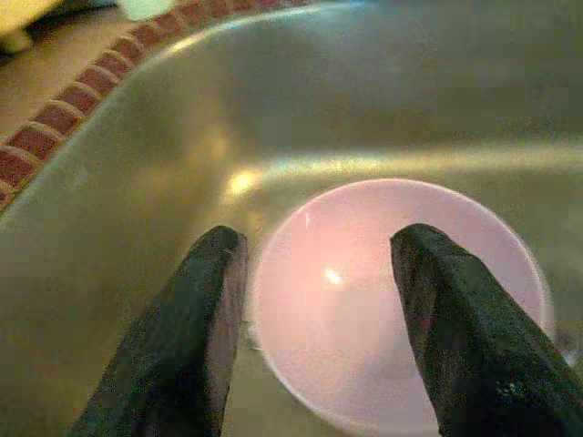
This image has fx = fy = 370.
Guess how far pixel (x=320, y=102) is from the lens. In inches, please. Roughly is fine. About 11 inches
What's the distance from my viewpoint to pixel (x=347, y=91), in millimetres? About 270 millimetres
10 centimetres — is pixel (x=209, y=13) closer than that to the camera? Nope
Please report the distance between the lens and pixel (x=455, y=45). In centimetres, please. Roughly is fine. About 23 centimetres
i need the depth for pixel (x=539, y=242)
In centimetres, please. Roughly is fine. About 26 centimetres
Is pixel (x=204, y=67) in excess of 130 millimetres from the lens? Yep
